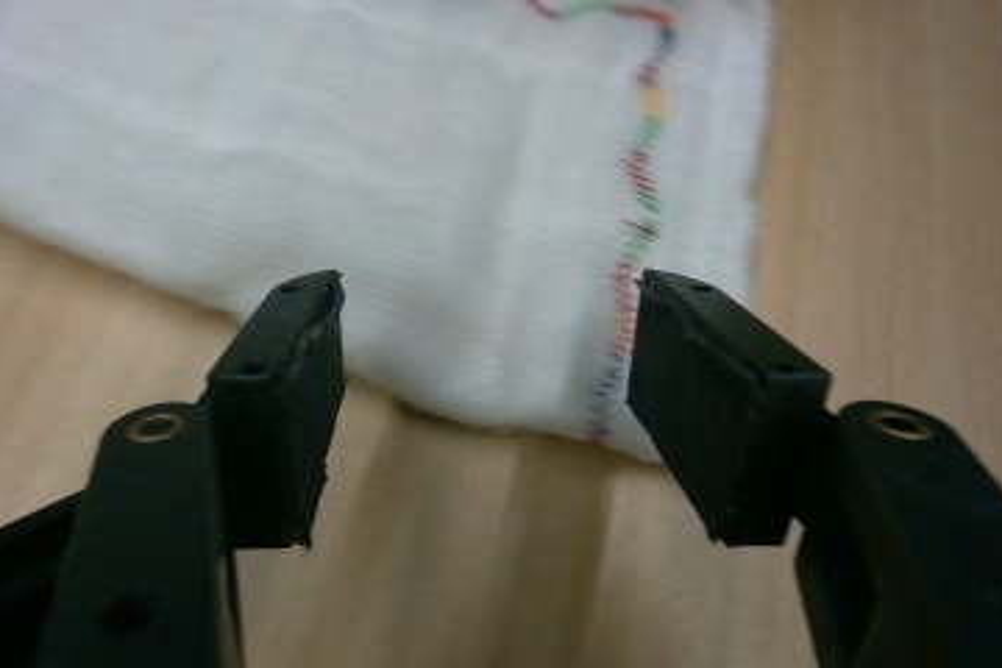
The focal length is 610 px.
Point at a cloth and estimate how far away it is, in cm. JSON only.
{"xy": [318, 154], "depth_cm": 14.7}
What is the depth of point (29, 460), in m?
0.117
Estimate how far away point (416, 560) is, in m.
0.112
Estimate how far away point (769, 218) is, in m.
0.145
